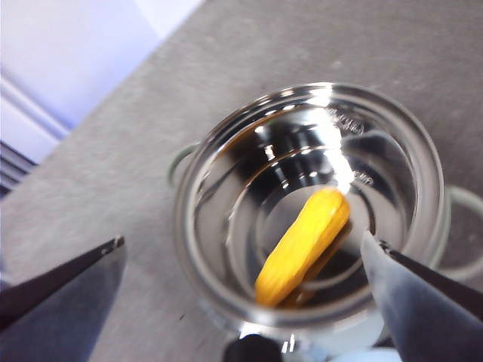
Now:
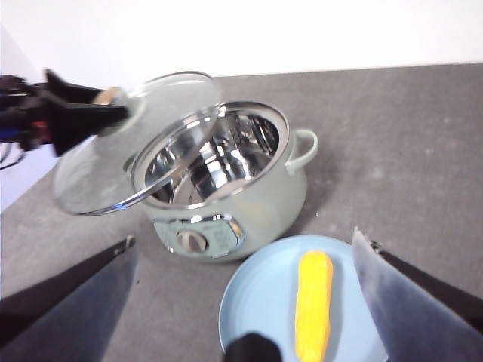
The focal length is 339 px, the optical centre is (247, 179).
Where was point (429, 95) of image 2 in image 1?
out of view
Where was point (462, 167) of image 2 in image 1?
out of view
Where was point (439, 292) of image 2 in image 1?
on the gripper
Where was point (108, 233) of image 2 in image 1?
[156, 222]
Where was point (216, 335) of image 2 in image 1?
out of view
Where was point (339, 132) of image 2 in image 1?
out of view
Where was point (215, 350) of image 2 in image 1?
out of view
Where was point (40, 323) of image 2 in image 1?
on the gripper
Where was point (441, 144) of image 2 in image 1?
out of view
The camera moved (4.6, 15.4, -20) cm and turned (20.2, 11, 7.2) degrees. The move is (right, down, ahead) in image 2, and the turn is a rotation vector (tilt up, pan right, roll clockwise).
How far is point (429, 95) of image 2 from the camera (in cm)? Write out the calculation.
Match in image 1: out of view, so can't triangulate
Depth ≈ 62.9 cm
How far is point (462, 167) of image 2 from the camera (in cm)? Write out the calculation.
Match in image 1: out of view, so can't triangulate
Depth ≈ 48.9 cm
